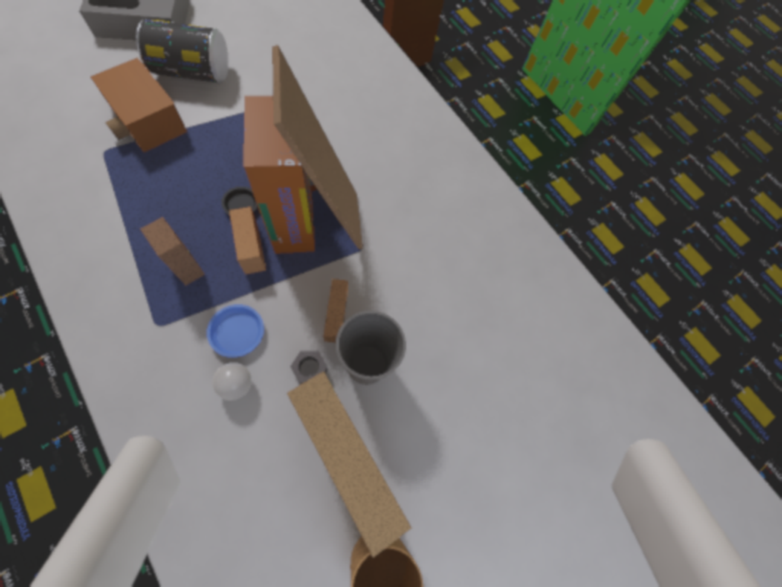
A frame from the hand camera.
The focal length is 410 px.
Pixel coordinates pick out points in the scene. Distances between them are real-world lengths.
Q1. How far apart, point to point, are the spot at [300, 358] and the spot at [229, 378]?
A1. About 8 centimetres

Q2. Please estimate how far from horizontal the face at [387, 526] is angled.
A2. About 0 deg

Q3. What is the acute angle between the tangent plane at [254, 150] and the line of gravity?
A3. About 90 deg

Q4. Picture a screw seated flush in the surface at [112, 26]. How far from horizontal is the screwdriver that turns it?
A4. About 0 deg

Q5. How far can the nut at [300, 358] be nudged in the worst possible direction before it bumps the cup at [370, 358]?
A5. About 2 centimetres

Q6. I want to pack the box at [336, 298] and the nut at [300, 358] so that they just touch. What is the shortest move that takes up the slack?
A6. About 2 centimetres

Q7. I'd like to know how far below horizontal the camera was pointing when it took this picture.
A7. About 68 deg

